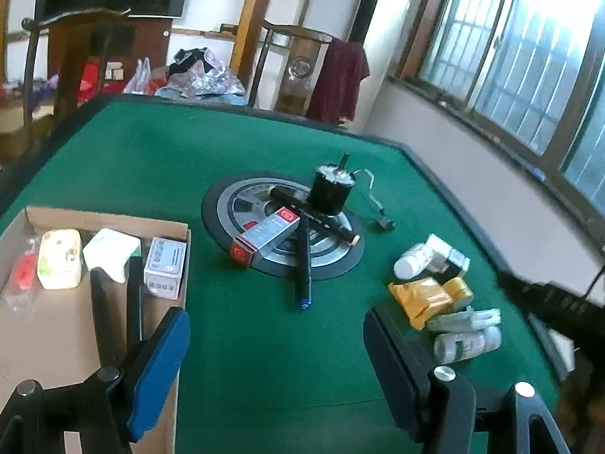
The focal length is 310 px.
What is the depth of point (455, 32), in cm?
143.7
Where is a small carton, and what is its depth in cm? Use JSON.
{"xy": [163, 271], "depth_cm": 25.7}
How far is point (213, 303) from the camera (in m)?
0.28
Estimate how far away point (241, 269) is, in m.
0.33
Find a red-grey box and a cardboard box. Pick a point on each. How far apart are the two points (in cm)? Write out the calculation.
Red-grey box: at (260, 240), depth ≈ 34.1 cm
Cardboard box: at (39, 343), depth ≈ 19.4 cm
Gap across the image ≈ 20.7 cm
Depth gap = 34.1 − 19.4 = 14.7 cm
Straight-line distance = √(gap across the image² + depth gap²) = √(20.7² + 14.7²) = 25.4 cm
